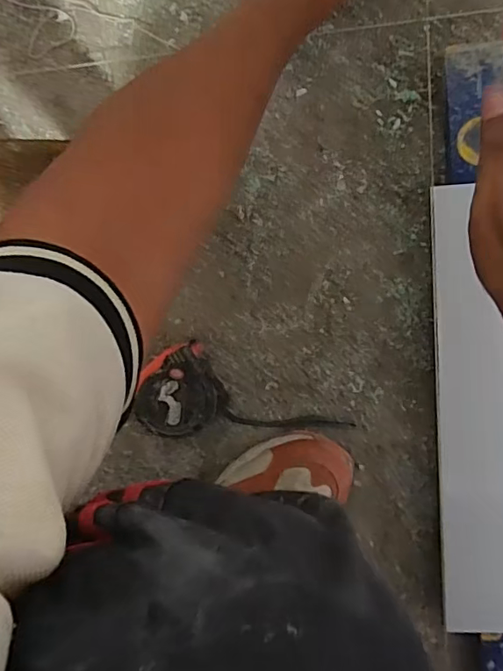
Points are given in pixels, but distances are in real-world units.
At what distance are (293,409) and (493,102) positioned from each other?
31.4cm

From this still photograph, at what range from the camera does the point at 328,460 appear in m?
0.453

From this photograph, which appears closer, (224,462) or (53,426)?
(53,426)

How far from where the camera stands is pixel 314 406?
490mm

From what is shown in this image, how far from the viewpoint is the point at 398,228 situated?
0.443 meters

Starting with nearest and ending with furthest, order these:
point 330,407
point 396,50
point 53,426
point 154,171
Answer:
point 53,426, point 154,171, point 396,50, point 330,407

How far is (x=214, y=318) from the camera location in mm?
488

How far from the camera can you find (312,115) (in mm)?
437

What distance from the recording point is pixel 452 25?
0.398 meters

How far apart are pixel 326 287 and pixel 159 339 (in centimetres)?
16.1

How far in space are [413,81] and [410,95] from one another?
1.1 centimetres

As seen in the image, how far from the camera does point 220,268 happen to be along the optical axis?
47.6 cm

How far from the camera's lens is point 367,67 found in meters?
0.422

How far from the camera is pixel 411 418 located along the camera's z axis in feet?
1.564

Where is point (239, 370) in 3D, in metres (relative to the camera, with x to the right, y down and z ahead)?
(-0.011, 0.032, 0.496)

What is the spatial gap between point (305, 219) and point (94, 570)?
367 millimetres

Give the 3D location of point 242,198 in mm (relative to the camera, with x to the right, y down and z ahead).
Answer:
(-7, -123, 459)

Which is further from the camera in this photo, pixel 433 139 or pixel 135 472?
pixel 135 472

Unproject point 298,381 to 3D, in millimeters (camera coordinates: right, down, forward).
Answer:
(45, 43, 489)

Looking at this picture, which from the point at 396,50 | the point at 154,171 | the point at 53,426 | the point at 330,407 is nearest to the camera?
the point at 53,426

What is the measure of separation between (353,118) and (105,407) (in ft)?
1.138

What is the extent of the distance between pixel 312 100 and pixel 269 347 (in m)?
0.223

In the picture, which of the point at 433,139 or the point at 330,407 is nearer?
the point at 433,139
